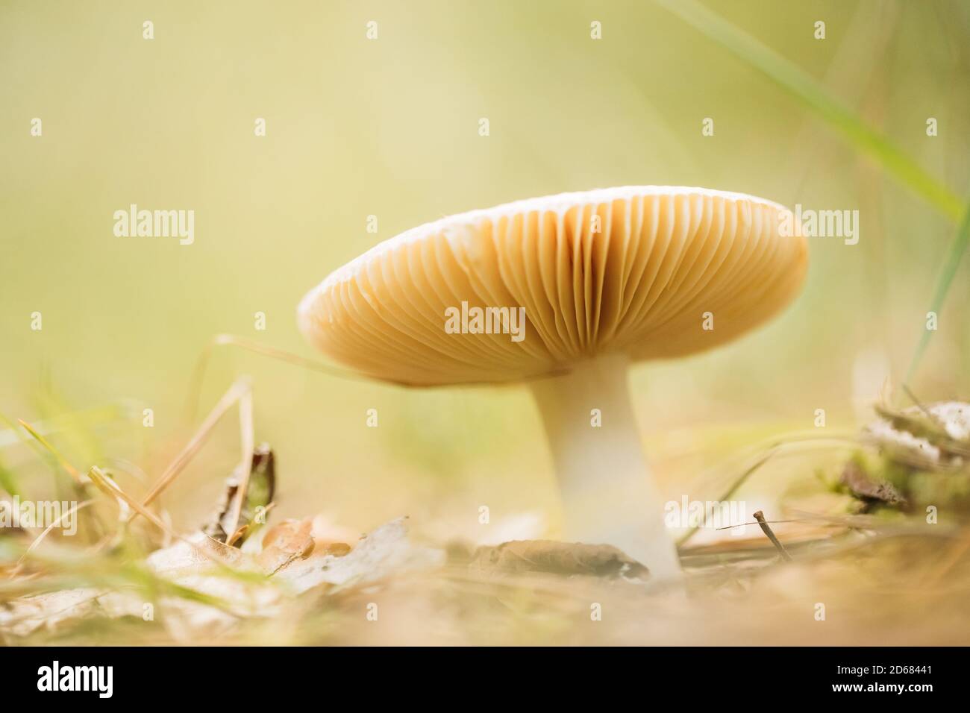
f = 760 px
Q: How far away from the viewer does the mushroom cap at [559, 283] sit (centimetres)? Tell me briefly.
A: The depth of the mushroom cap at [559, 283] is 9.4 centimetres.
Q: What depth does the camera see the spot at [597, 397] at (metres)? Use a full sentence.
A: The estimated depth of the spot at [597, 397] from the camera is 0.111 metres.
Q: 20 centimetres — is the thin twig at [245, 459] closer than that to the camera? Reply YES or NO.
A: YES
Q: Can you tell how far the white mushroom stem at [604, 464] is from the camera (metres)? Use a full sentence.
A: The white mushroom stem at [604, 464] is at a depth of 0.108 metres.
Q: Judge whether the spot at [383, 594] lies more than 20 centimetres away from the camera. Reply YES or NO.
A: NO
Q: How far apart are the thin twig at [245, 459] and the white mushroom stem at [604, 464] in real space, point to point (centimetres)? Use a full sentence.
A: Between the thin twig at [245, 459] and the white mushroom stem at [604, 464], the distance is 5.2 centimetres.
